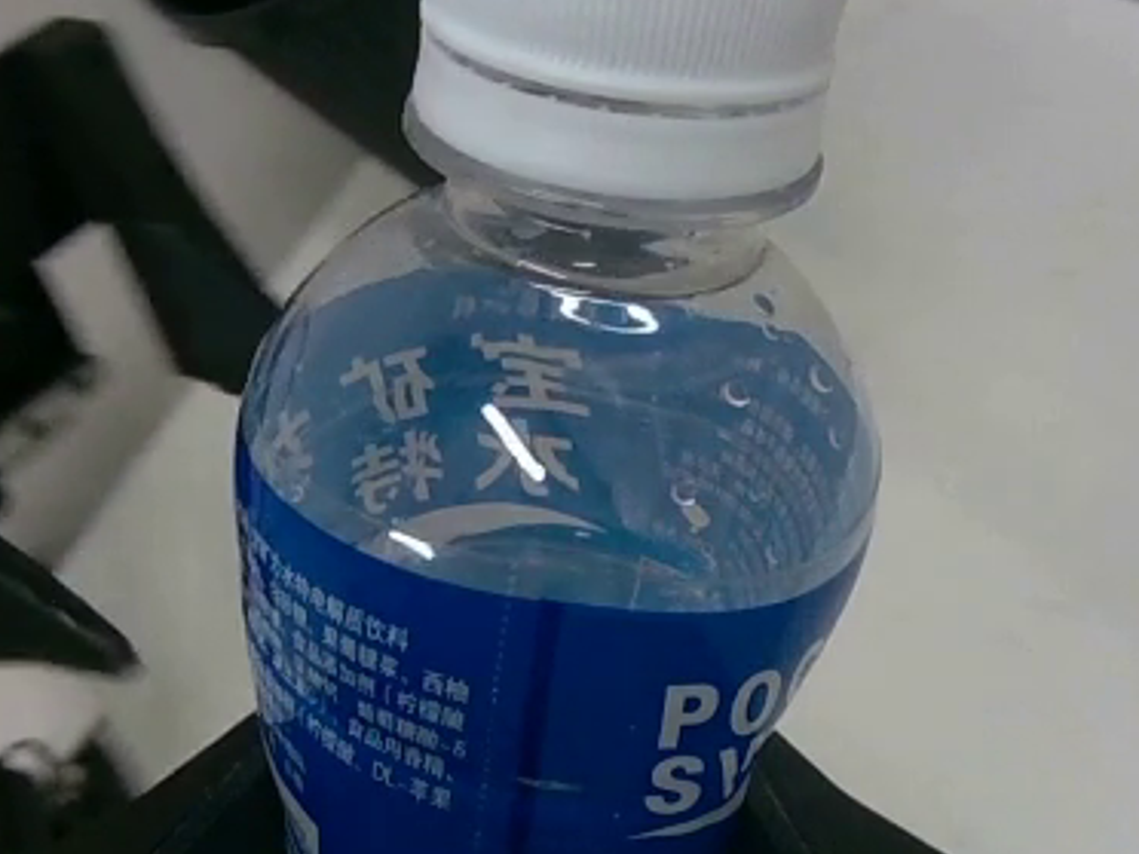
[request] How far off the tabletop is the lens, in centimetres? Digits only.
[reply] 54.4
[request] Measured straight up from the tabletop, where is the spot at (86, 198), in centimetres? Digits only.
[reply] 38.8
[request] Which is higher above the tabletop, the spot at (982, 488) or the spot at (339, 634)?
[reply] spot at (339, 634)
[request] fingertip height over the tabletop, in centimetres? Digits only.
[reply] 42.1
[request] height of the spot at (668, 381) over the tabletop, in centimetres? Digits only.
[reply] 46.1
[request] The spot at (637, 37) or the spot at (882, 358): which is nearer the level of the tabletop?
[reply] spot at (882, 358)
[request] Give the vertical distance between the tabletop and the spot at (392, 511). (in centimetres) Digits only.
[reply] 47.3
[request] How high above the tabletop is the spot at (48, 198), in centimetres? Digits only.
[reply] 39.5
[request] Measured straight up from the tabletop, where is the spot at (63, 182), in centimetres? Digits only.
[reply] 39.3
